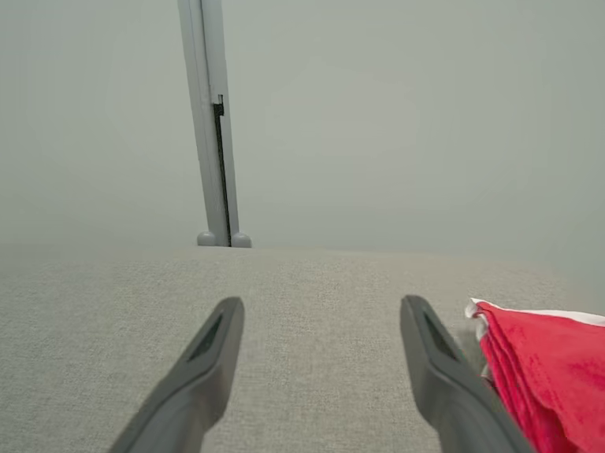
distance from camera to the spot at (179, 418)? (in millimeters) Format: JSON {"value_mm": 70}
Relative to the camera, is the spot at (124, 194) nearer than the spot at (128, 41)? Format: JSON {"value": false}
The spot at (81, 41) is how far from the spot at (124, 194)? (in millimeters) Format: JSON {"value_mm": 271}
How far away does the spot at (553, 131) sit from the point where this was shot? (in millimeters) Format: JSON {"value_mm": 707}
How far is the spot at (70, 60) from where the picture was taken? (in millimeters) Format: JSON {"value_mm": 712}
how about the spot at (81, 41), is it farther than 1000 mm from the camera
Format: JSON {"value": false}
